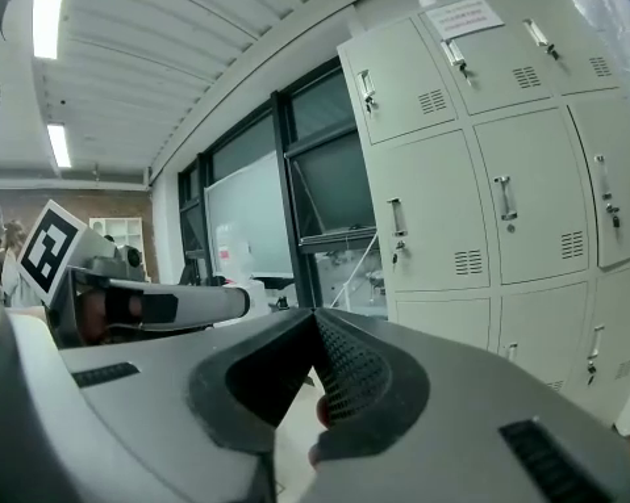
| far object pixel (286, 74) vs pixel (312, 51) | Pixel (286, 74) |
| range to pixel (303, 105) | 1.56 m |
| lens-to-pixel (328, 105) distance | 1.41 m |
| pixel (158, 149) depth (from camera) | 2.51 m |
